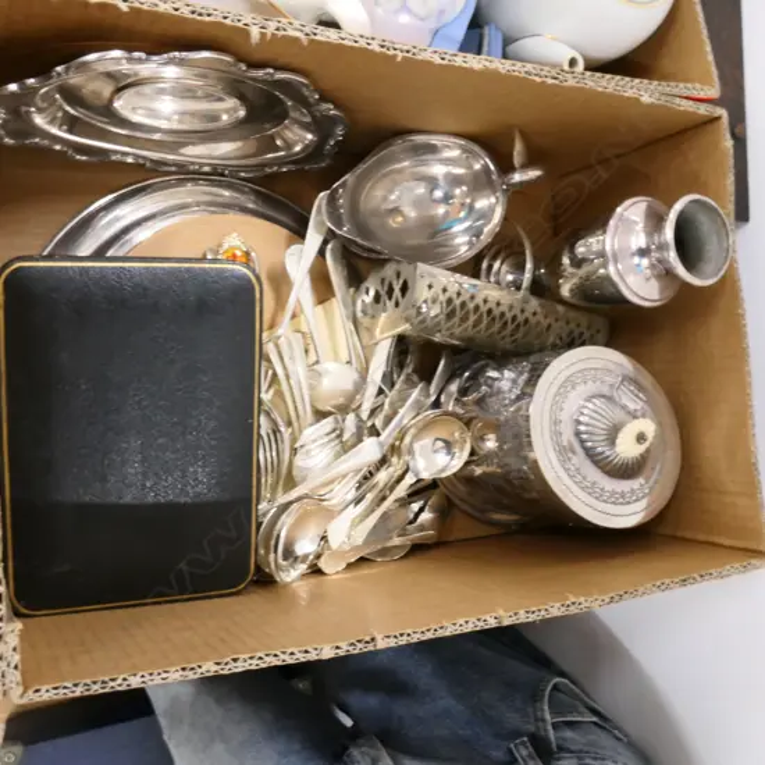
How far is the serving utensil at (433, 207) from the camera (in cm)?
74.2
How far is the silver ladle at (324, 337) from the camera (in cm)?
72.0
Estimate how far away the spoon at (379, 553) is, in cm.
77.1
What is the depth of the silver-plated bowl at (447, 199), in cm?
74.2
